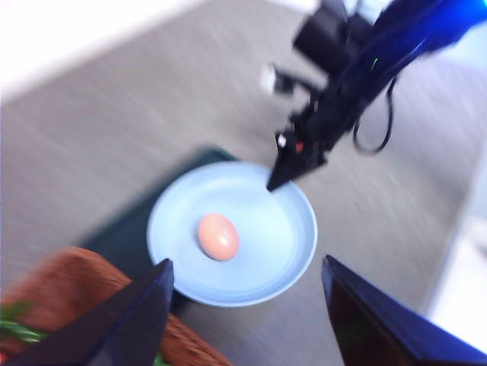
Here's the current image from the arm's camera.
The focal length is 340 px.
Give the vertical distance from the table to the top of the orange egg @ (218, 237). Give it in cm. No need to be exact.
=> 7 cm
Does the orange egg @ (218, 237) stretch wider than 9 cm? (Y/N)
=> N
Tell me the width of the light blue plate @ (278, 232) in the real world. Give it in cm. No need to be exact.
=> 20 cm
